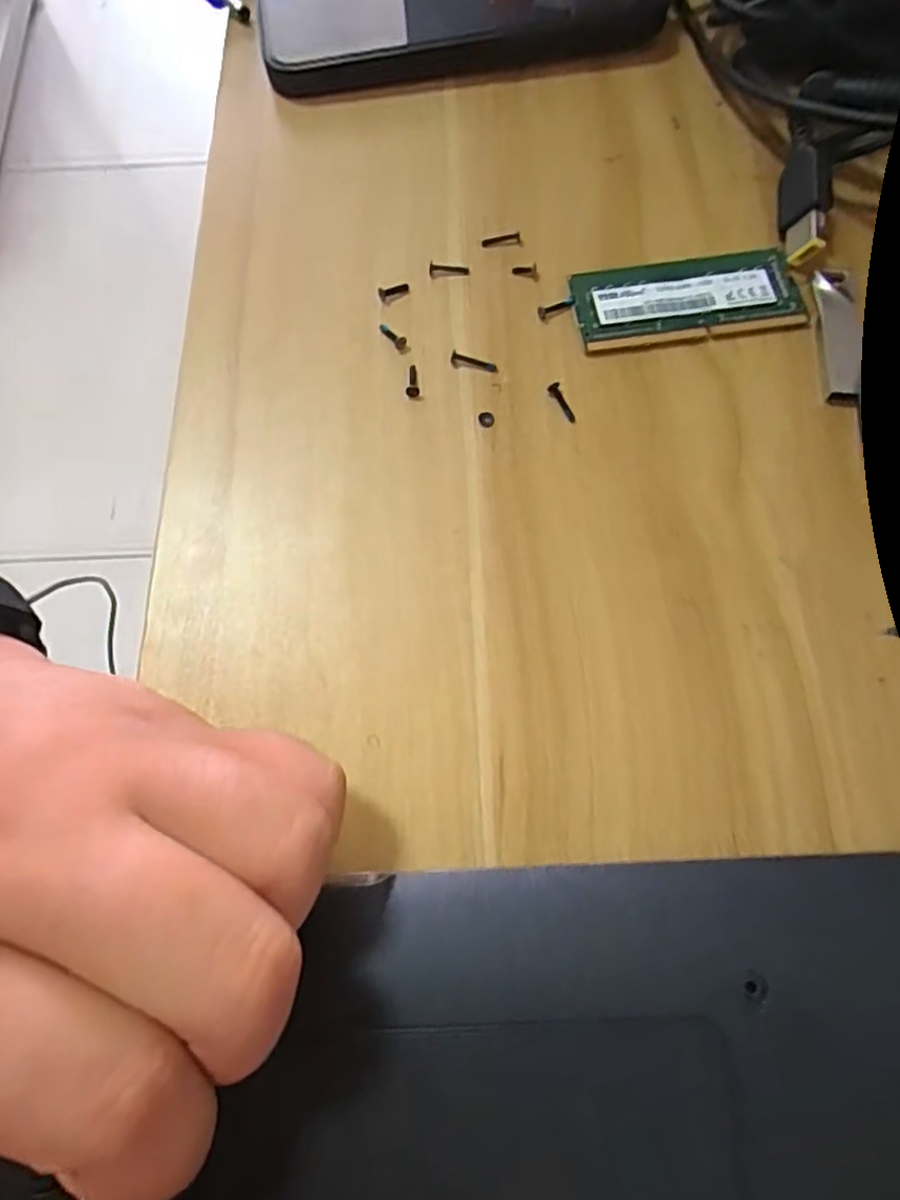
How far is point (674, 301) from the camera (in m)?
0.209
